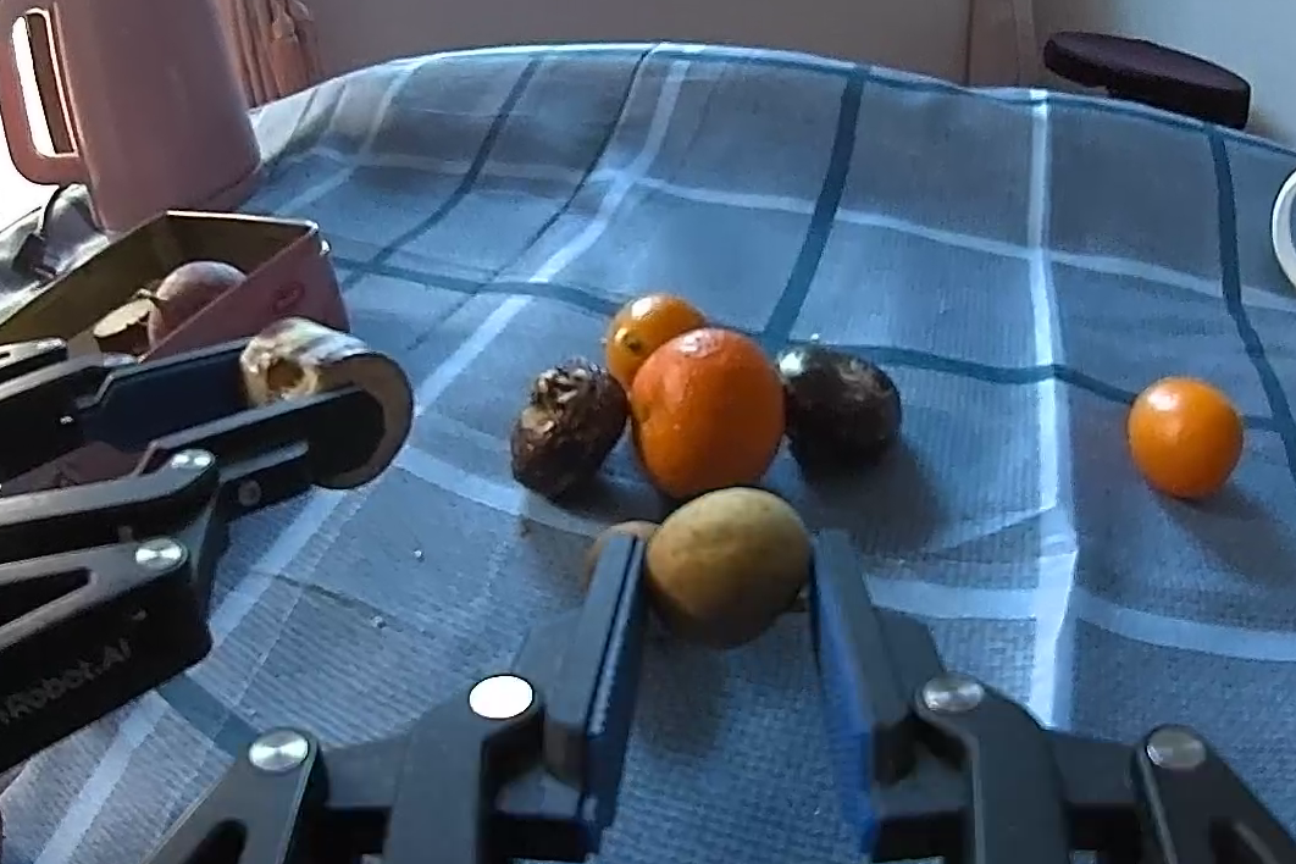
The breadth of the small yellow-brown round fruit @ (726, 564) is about 2.6 centimetres.
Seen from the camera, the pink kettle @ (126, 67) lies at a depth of 34.3 centimetres.
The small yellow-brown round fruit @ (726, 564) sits 10.6 centimetres from the camera.
